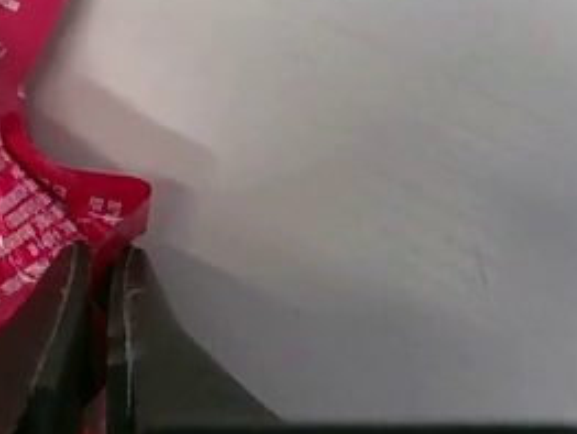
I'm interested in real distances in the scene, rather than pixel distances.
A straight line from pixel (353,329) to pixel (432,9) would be 51 millimeters long.
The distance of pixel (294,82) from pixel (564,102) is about 41 millimeters.
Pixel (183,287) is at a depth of 147 millimeters.
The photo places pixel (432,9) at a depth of 137 millimeters.
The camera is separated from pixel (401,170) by 138 millimeters.
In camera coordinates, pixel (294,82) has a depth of 143 millimeters.
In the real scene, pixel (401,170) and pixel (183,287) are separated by 41 millimeters, point to point.
